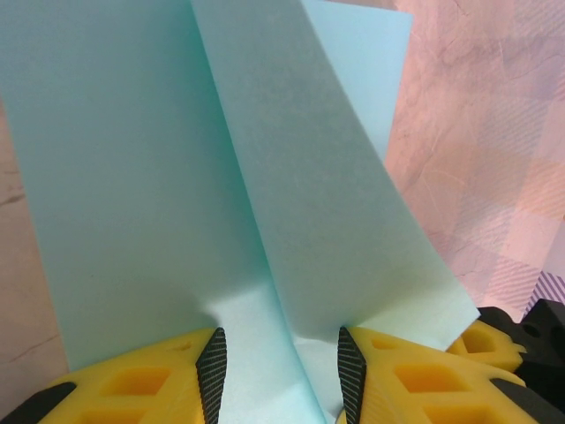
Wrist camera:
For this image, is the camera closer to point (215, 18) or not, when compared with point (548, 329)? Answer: yes
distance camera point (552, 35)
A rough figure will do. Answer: 0.19 meters
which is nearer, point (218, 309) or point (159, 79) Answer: point (159, 79)
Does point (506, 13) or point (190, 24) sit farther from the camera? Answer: point (506, 13)
